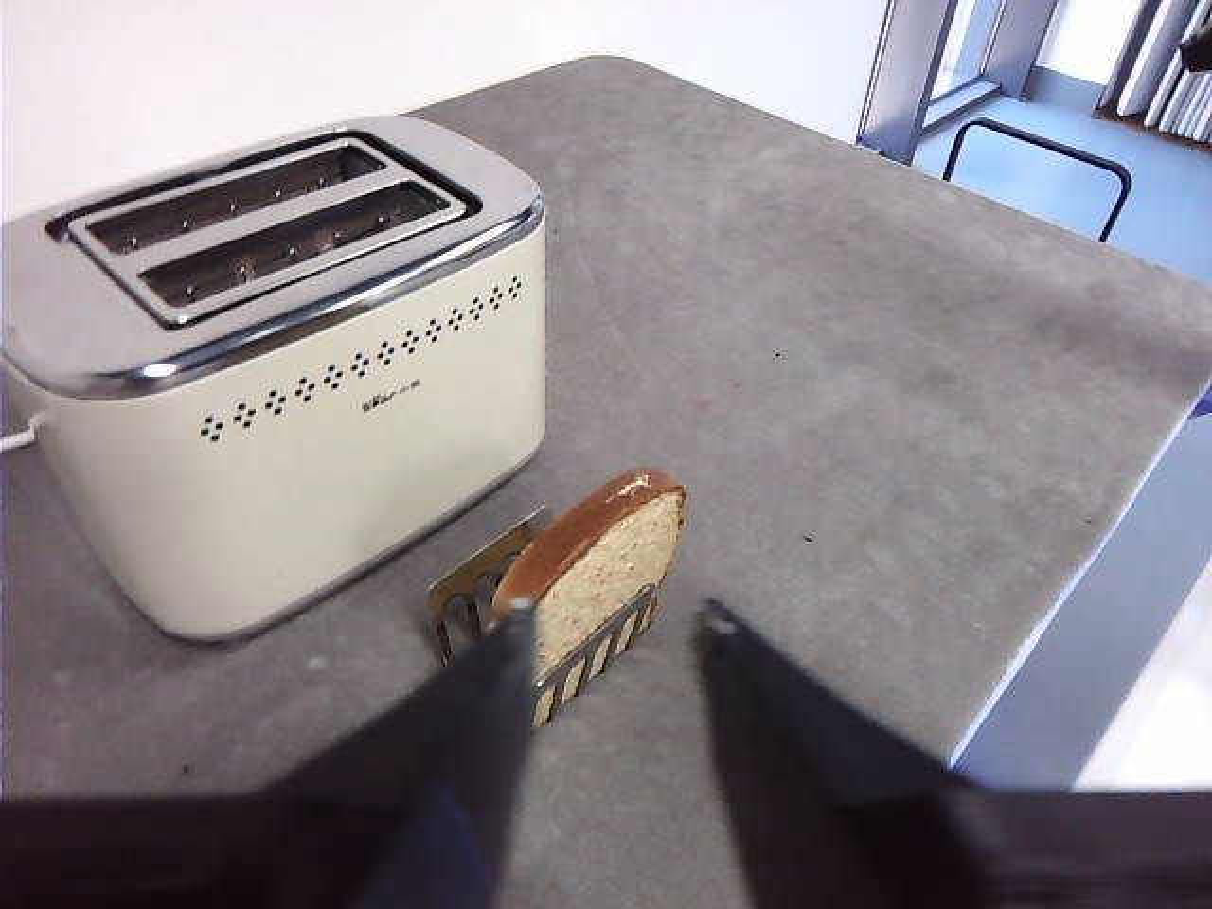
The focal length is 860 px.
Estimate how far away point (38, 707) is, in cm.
41.1
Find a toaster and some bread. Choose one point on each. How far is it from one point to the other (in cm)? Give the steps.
Toaster: pixel (275, 345), depth ≈ 34.6 cm
Bread: pixel (608, 548), depth ≈ 33.3 cm
Offset across the image ≈ 15.6 cm
Depth offset = 34.6 − 33.3 = 1.3 cm
Distance = √(offset across the image² + depth offset²) = √(15.6² + 1.3²) = 15.7 cm
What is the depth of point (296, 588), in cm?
43.5
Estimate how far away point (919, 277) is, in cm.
74.8
